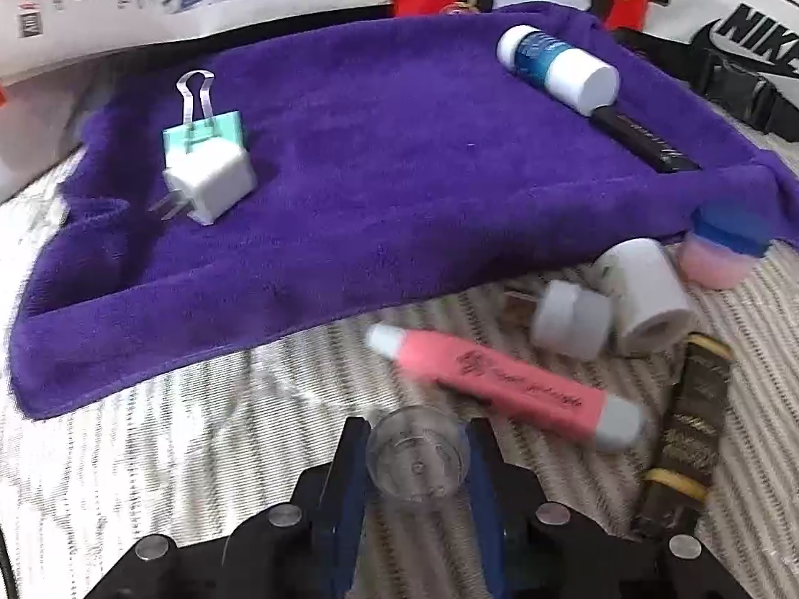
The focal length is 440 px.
Q: Depth-wise, the mint binder clip at (201,129) or the white cylinder at (647,294): which comes first? Tell me briefly.
A: The nearer one is the white cylinder.
Q: Depth-wise, the brown tube at (690,431) or the blue-and-white bottle at (557,60): which comes first? Tell me briefly.
A: The nearer one is the brown tube.
Q: Depth-wise, the blue-capped pink jar at (726,248) or the black tube at (643,143): which comes first? Tell me briefly.
A: The nearer one is the blue-capped pink jar.
Q: Depth-wise, the purple towel at (352,194) or the small white plug at (571,316): which comes first? Tell me briefly.
A: The nearer one is the small white plug.
Q: Depth-wise, the white charger plug at (211,179) or the pink tube at (510,388): which comes first? Tell me briefly.
A: The nearer one is the pink tube.
Q: How much is the width of the small white plug at (571,316)? Tell me briefly.
A: roughly 2.2 centimetres
Q: Jaw opening for the pink tube at (510,388)? Tell me briefly.
A: roughly 1.6 centimetres
